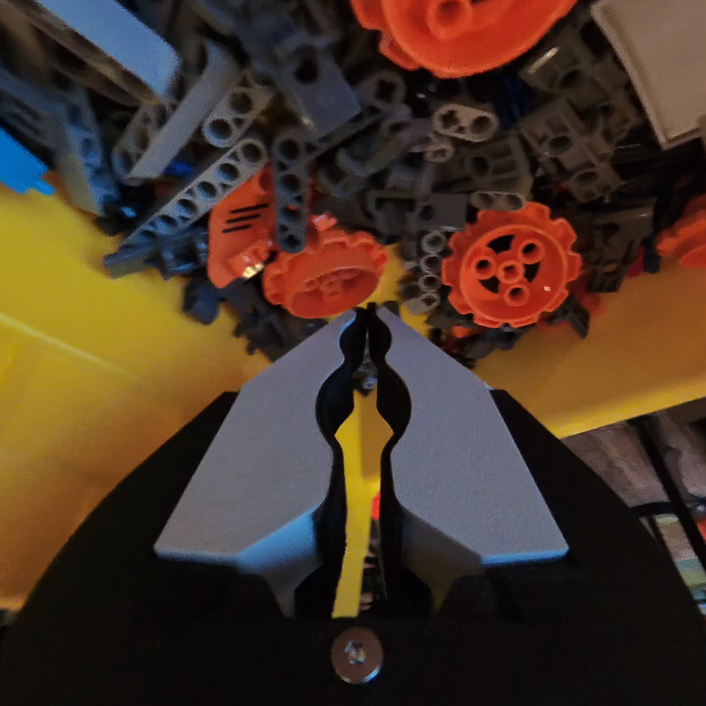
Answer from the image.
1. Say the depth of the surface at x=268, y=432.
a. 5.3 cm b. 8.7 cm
b.
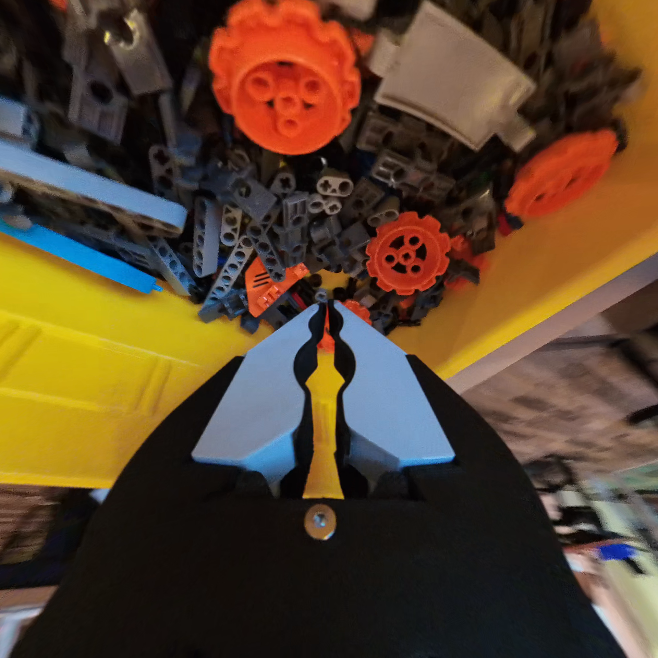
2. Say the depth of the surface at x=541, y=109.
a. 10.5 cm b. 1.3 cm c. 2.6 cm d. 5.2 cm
a.
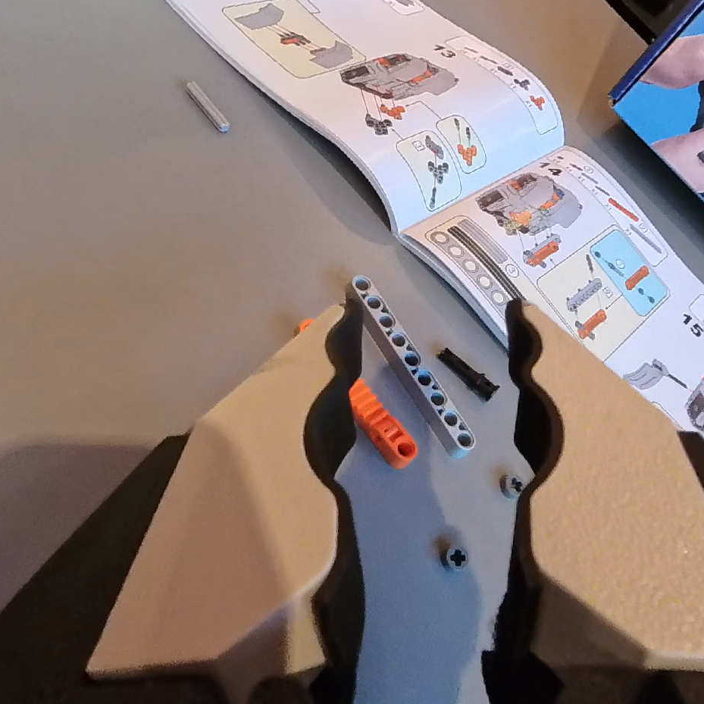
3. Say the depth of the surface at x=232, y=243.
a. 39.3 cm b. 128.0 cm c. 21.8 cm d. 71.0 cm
c.
